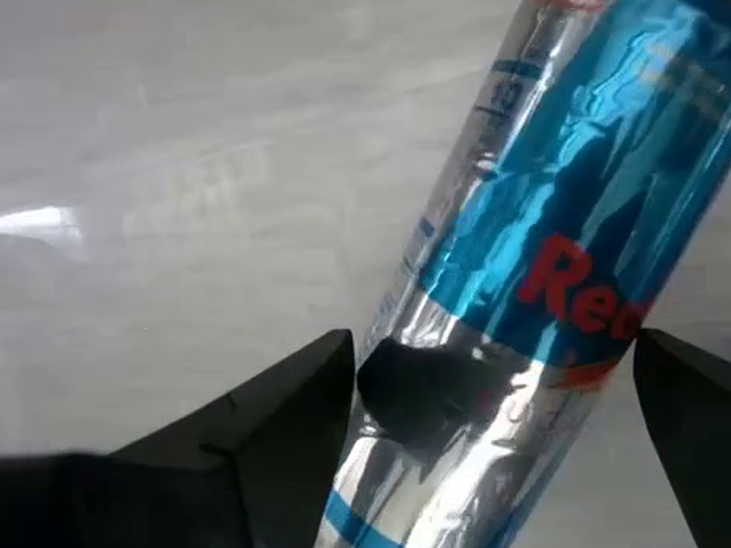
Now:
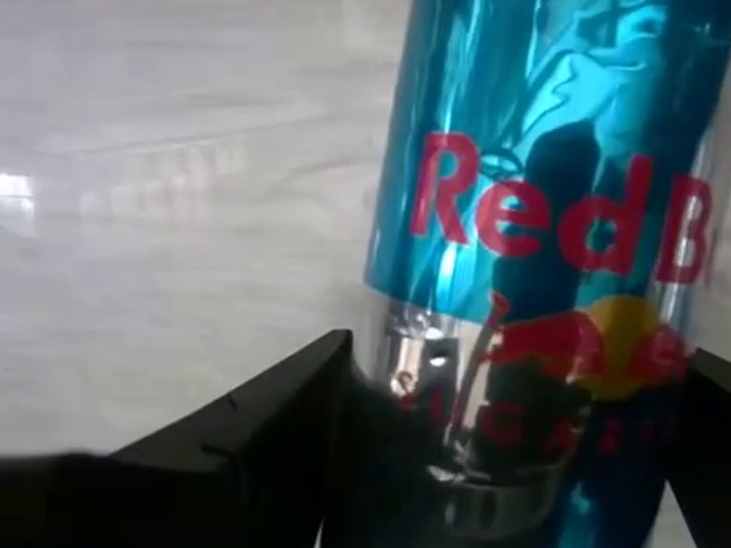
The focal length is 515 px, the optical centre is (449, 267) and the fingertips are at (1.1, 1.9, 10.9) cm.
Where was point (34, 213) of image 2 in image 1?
[82, 240]
